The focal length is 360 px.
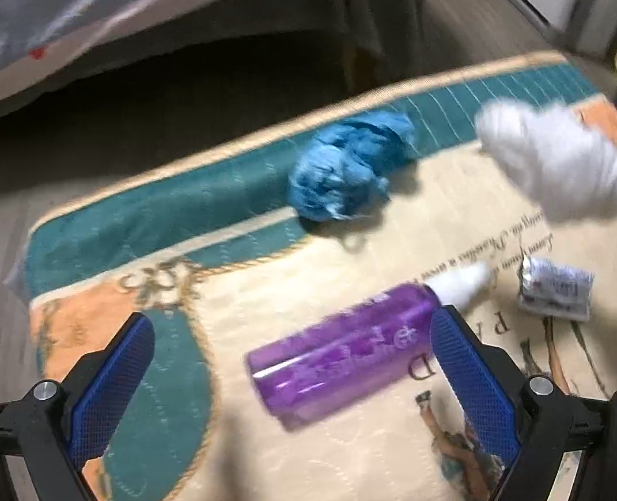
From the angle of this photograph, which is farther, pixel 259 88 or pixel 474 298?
pixel 259 88

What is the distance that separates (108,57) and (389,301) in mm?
505

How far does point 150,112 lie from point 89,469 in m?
0.591

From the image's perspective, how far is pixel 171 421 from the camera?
0.512 feet

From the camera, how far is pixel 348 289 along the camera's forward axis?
7.29 inches

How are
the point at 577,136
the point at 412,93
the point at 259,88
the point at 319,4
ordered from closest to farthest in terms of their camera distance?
1. the point at 577,136
2. the point at 412,93
3. the point at 319,4
4. the point at 259,88

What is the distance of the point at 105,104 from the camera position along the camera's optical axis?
0.586 meters

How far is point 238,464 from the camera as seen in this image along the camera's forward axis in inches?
5.81

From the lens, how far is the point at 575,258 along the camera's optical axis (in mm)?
182

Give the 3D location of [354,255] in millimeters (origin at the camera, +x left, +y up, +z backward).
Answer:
(-25, -3, -192)

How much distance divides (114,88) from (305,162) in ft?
2.142

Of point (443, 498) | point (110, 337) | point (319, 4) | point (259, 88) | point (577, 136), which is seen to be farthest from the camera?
point (259, 88)

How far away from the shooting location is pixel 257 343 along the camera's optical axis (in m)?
0.174

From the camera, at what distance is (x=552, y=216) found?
0.104 meters

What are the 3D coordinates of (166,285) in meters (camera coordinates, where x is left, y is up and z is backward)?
(0.079, -0.021, -0.186)

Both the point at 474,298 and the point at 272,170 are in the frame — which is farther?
the point at 272,170

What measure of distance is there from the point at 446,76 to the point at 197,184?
0.207 metres

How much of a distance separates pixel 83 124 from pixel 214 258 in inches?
23.58

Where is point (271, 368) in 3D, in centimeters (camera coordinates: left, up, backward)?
(1.5, -4.9, -14.0)

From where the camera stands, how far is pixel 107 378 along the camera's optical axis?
0.252ft

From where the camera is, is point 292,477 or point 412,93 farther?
point 412,93

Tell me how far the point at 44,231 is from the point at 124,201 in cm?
7.4

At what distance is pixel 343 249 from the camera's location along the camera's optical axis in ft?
0.637
